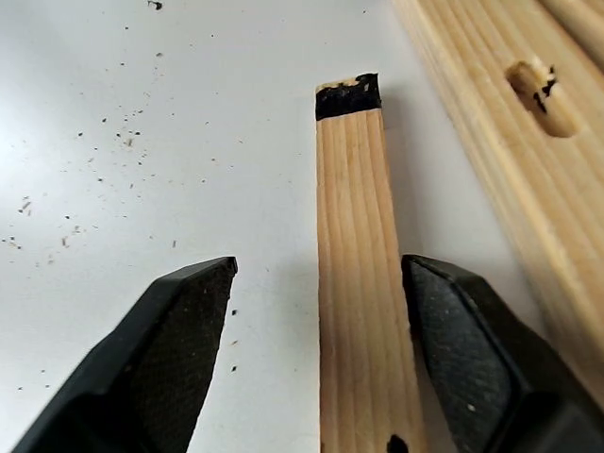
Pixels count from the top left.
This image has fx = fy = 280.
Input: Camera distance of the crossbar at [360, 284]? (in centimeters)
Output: Estimated at 9.0 centimeters.
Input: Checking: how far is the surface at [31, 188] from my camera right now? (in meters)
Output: I'd say 0.153 meters.
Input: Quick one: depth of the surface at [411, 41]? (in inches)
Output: 5.5 inches from the camera.
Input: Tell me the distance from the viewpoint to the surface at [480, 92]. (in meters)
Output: Its depth is about 0.100 meters.
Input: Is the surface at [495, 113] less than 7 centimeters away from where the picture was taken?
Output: No
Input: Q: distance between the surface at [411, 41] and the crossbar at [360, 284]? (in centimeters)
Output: Best guess: 12.7 centimeters.
